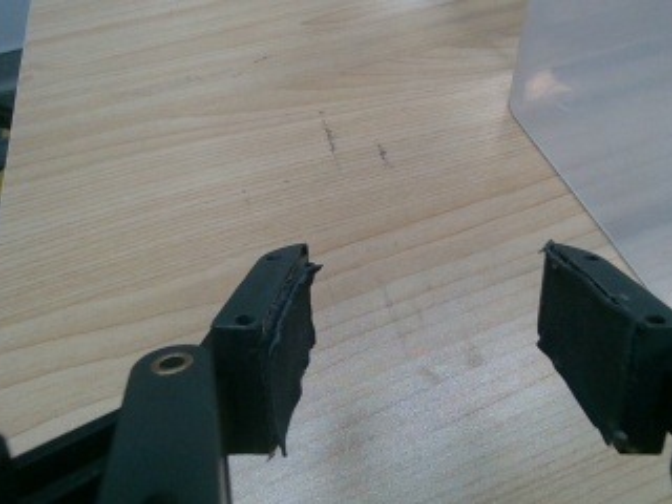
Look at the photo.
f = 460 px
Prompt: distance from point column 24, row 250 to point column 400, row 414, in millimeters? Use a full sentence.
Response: From point column 24, row 250 to point column 400, row 414 it is 168 millimeters.

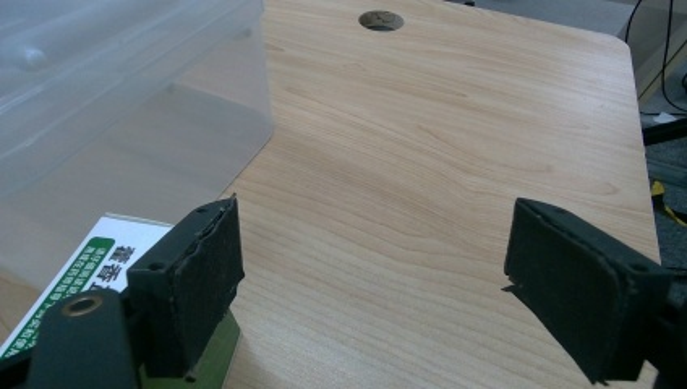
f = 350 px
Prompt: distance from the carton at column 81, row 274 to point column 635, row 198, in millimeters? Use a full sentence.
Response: From the carton at column 81, row 274 to point column 635, row 198 it is 295 millimeters.

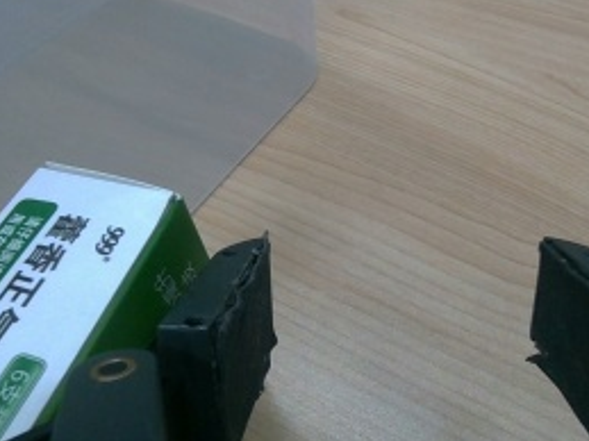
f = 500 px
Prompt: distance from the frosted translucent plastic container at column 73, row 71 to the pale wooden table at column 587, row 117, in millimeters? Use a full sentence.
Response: From the frosted translucent plastic container at column 73, row 71 to the pale wooden table at column 587, row 117 it is 198 millimeters.

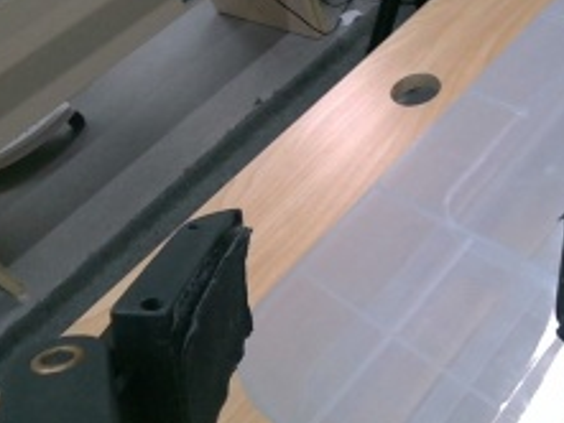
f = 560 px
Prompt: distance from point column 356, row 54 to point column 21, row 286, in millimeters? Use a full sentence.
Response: From point column 356, row 54 to point column 21, row 286 it is 1118 millimeters.

